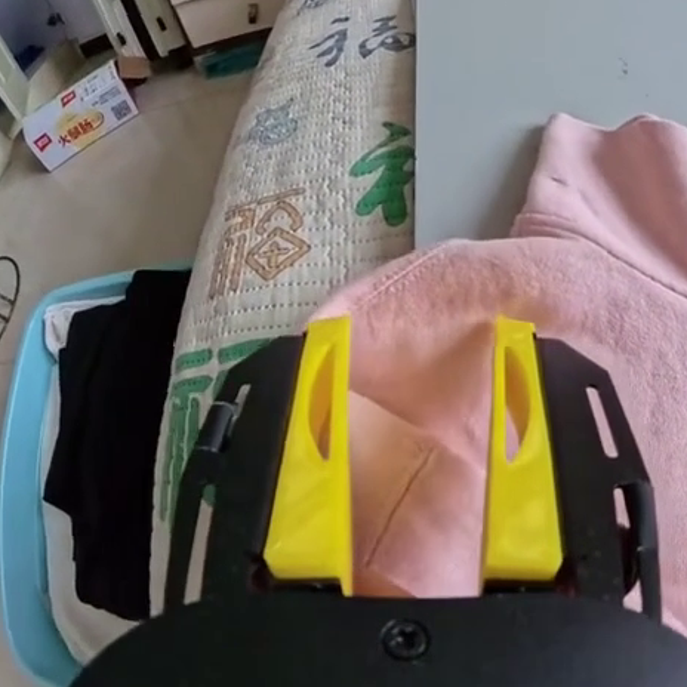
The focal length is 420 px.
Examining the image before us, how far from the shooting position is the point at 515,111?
34.1cm

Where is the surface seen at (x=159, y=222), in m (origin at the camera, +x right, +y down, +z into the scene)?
(-0.664, -0.411, 1.370)

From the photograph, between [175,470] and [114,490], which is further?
[114,490]

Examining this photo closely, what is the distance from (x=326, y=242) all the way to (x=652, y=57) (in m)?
0.500

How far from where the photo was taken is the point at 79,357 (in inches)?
26.33

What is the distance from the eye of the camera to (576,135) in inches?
11.43

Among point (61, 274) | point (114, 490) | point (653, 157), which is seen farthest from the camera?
point (61, 274)

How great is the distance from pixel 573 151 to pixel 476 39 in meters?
0.260

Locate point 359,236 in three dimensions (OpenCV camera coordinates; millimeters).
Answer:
(12, -91, 343)

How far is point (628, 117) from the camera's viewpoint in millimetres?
315

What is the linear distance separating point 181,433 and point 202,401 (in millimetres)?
29

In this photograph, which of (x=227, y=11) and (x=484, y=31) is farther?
(x=227, y=11)

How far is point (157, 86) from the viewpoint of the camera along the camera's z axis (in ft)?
5.831

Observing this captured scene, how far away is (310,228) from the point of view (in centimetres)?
35.6

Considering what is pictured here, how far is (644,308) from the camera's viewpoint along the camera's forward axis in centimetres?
23.1

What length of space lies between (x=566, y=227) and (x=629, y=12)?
0.558m

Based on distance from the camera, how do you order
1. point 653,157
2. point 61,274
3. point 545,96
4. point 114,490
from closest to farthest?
point 653,157
point 545,96
point 114,490
point 61,274

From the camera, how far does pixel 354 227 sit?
1.140 ft

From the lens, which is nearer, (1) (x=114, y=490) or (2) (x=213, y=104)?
(1) (x=114, y=490)

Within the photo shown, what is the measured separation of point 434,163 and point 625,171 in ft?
0.534

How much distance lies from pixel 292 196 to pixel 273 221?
0.105 feet

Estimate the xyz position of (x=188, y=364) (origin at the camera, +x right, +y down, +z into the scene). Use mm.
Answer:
(-128, 19, 334)

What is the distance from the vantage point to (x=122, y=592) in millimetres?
508
